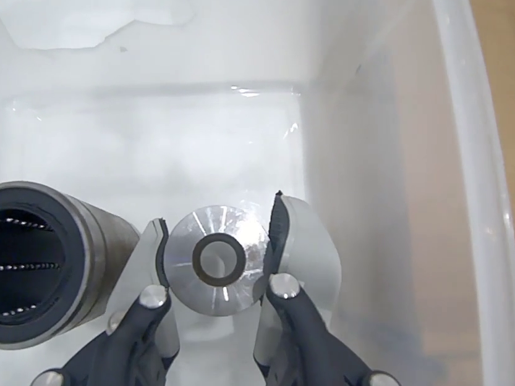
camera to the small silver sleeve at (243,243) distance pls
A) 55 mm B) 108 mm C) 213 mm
B) 108 mm
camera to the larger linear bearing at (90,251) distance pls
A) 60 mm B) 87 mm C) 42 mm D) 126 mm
B) 87 mm
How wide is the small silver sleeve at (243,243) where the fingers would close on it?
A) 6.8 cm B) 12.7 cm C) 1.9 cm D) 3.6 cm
D) 3.6 cm
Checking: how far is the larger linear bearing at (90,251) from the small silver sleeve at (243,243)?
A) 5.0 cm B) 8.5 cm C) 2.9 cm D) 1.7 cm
A) 5.0 cm
